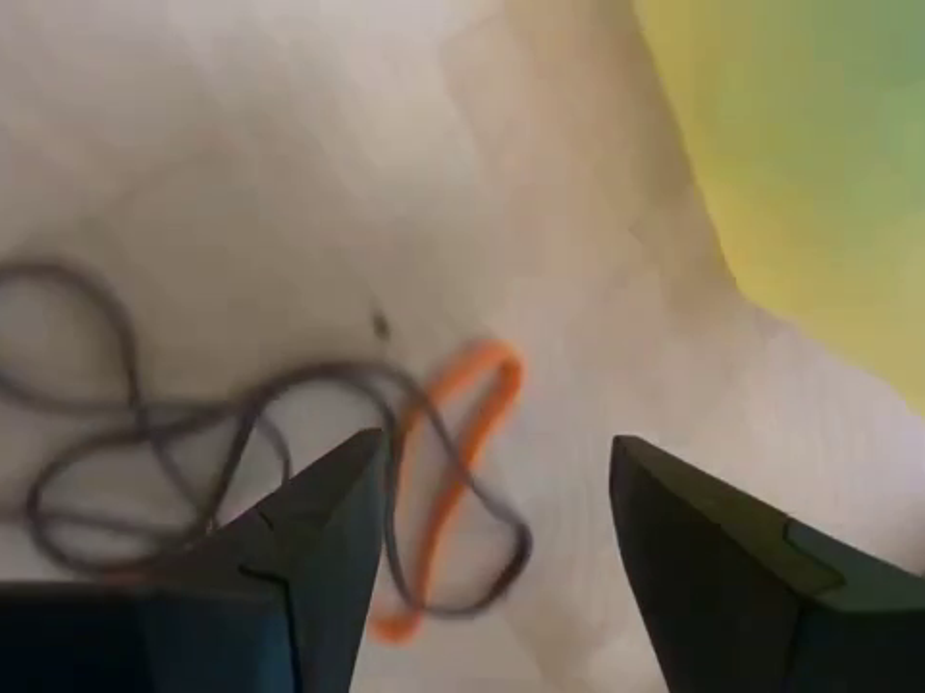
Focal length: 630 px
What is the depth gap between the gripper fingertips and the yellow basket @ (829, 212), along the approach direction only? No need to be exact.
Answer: Roughly 1 centimeter ahead of the tips.
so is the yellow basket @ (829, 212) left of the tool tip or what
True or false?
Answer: False
